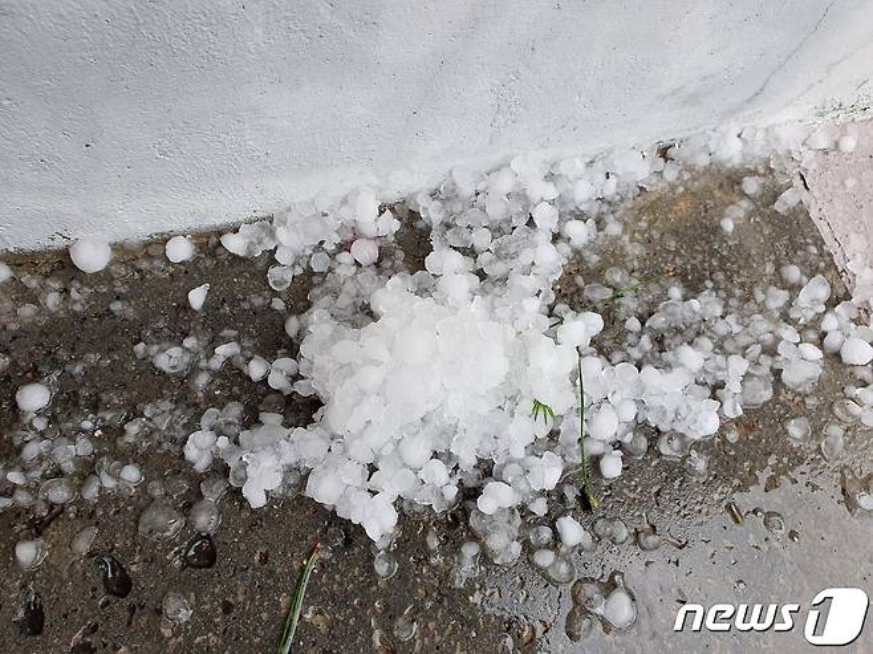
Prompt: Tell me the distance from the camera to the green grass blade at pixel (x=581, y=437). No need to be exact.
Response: 475 millimetres.

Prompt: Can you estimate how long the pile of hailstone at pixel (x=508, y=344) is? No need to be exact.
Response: close to 243 millimetres

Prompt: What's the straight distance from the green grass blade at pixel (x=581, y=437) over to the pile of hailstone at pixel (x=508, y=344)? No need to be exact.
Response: The distance is about 43 millimetres.

